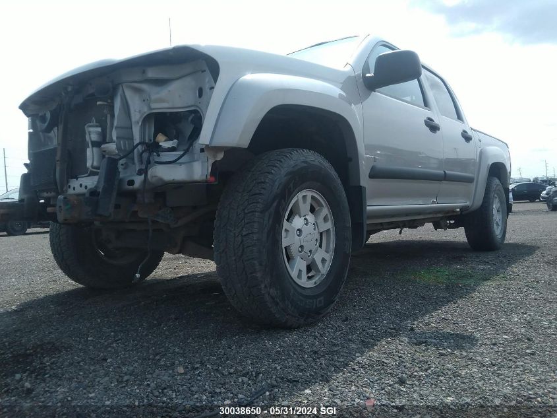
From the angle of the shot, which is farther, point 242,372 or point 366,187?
point 366,187

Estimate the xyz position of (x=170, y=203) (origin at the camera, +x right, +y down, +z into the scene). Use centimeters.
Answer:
(-60, -3, 263)

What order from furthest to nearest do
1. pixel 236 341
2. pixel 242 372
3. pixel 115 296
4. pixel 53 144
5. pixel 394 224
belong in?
pixel 394 224 > pixel 115 296 > pixel 53 144 > pixel 236 341 > pixel 242 372

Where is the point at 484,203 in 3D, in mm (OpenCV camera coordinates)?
(2374, -61, 5484)

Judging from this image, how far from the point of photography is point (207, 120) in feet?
7.48

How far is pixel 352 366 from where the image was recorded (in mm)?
2037

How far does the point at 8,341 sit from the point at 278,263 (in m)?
1.51

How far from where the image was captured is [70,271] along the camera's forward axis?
3545 millimetres

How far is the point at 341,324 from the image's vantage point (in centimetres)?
262

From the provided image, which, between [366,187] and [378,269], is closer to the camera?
[366,187]

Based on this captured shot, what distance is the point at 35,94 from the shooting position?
2.93 m

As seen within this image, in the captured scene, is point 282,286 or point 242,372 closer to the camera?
point 242,372

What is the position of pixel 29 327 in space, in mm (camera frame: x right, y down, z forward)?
(-1472, 697, 2816)

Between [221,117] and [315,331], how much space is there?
1.18m

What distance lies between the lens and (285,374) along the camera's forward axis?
1.95 meters

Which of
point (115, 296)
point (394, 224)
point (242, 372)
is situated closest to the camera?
point (242, 372)

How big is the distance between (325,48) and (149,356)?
273 cm

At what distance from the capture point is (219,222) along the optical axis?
2.38 metres

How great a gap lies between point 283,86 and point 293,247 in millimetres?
855

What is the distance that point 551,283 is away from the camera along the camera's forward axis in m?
3.57

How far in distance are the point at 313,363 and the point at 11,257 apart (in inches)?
232

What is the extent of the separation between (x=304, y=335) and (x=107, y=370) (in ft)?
3.10

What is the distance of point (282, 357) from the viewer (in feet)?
6.95
